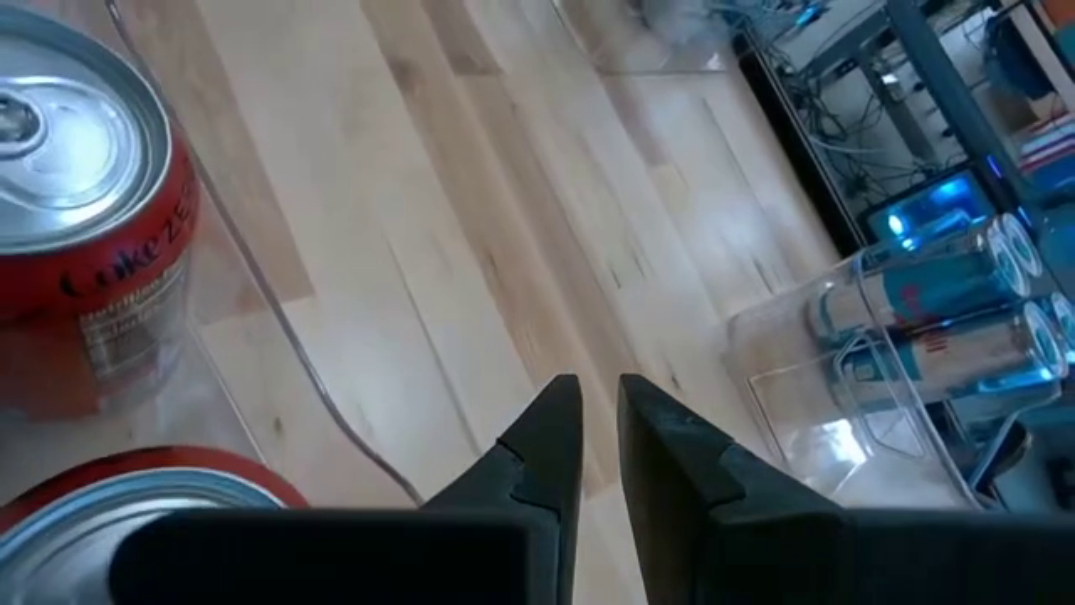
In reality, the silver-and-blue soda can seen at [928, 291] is 5 centimetres wide.
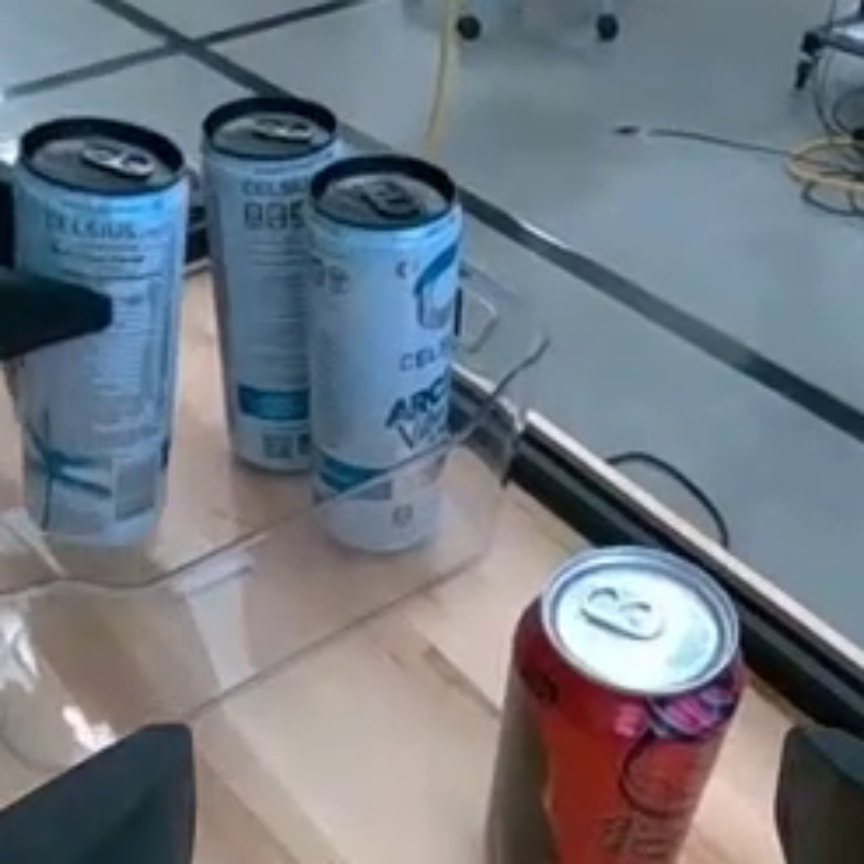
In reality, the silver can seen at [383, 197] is 5 centimetres wide.
